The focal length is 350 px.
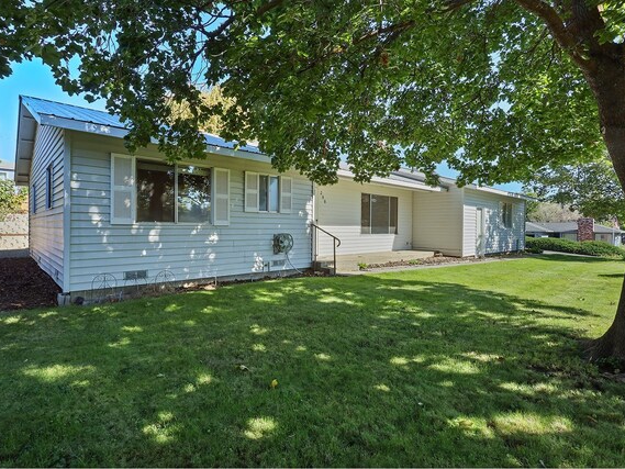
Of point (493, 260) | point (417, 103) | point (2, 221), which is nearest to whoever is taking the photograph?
point (417, 103)

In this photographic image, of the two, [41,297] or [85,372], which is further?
[41,297]

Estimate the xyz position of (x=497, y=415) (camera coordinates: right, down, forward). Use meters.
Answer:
(1.36, 1.34, 2.66)

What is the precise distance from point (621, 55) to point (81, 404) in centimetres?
579

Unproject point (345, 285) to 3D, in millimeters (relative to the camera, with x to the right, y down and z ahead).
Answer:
(732, 1135, 7974)

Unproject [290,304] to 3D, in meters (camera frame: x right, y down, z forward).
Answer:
(-0.38, 1.20, 6.02)

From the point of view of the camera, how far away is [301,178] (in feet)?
32.4

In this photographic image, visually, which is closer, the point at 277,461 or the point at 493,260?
the point at 277,461

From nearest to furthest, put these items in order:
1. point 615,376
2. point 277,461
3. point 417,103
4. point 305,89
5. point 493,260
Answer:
point 277,461 → point 615,376 → point 305,89 → point 417,103 → point 493,260

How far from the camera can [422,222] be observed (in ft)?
52.2

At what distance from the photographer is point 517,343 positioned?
14.1ft

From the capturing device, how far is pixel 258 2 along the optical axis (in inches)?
147

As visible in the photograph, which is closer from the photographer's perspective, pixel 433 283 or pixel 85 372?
pixel 85 372

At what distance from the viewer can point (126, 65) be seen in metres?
3.53

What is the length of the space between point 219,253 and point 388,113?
15.7 ft

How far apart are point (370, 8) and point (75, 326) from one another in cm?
551

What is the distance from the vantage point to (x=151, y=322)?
4.89m

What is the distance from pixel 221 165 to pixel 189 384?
19.4 ft

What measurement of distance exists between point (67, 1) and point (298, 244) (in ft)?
25.0

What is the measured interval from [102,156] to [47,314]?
2.91 meters

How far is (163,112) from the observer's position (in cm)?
418

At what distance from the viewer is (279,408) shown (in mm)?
2660

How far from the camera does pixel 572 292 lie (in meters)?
7.98
